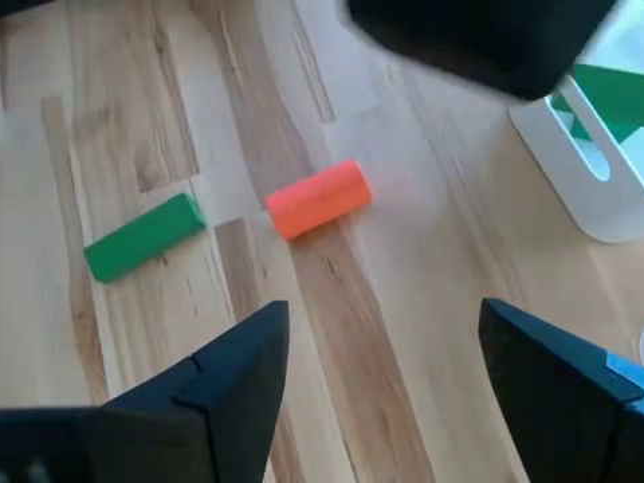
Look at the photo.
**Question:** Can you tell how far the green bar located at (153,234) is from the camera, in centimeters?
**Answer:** 27.6 centimeters.

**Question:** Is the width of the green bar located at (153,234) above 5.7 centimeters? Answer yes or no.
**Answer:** No.

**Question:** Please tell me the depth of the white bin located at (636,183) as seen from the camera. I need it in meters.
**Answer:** 0.206 meters.

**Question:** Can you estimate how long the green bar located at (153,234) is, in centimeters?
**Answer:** 7.8 centimeters.

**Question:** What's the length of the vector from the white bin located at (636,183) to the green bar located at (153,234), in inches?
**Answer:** 10.7 inches.

